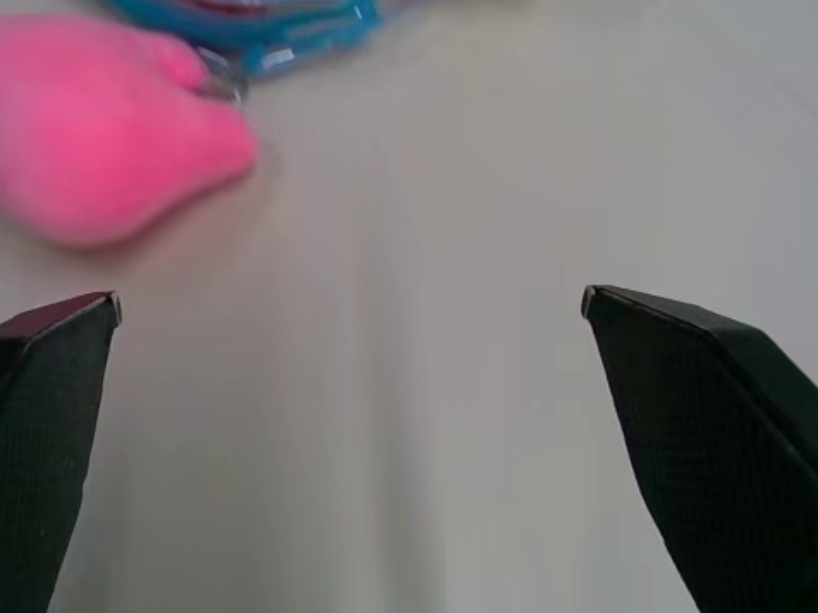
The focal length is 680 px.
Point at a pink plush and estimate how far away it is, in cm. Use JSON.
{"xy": [83, 131], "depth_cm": 19.0}
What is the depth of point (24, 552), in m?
0.069
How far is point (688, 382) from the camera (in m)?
0.076
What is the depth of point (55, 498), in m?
0.076
